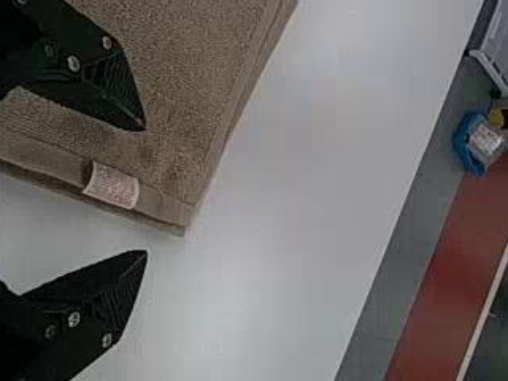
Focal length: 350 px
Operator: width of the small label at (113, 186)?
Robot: 1.8 cm
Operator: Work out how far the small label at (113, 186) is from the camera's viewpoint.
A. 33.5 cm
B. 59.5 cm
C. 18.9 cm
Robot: C.
